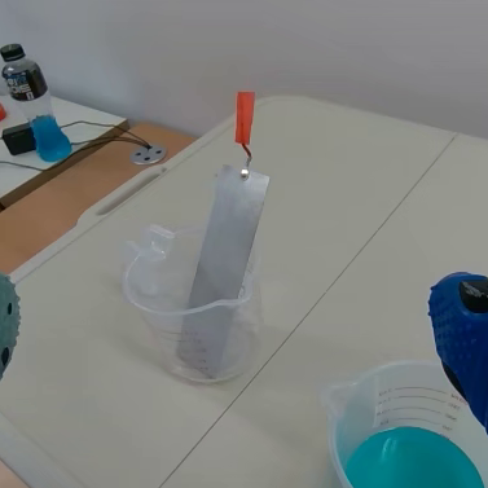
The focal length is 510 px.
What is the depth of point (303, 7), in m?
0.744
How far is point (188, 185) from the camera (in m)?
0.561
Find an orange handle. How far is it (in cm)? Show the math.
Position in the image: (245, 100)
Edges: (243, 144), (246, 92)
Size in pixels = √((246 − 243)² + (144 − 92)²) = 52 px
True size ≈ 3.3 cm
Depth = focal length × true size / size in pixels = 510 × 3.3 / 52 = 32.4 cm
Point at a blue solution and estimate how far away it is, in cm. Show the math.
Position in the image: (52, 143)
Edges: (38, 116), (60, 160)
Size in pixels = √((60 − 38)² + (160 − 116)²) = 49 px
True size ≈ 9.3 cm
Depth = focal length × true size / size in pixels = 510 × 9.3 / 49 = 96.8 cm
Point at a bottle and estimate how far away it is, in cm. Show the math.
Position in the image: (23, 78)
Edges: (9, 45), (59, 160)
Size in pixels = √((59 − 9)² + (160 − 45)²) = 125 px
True size ≈ 22.6 cm
Depth = focal length × true size / size in pixels = 510 × 22.6 / 125 = 92.2 cm
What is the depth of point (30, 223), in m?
0.909
